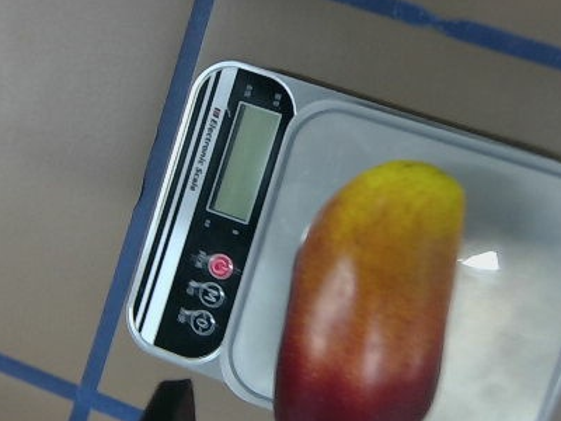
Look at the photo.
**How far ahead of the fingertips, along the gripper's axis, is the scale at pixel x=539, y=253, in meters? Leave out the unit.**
0.147

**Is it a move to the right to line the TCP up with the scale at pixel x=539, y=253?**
yes

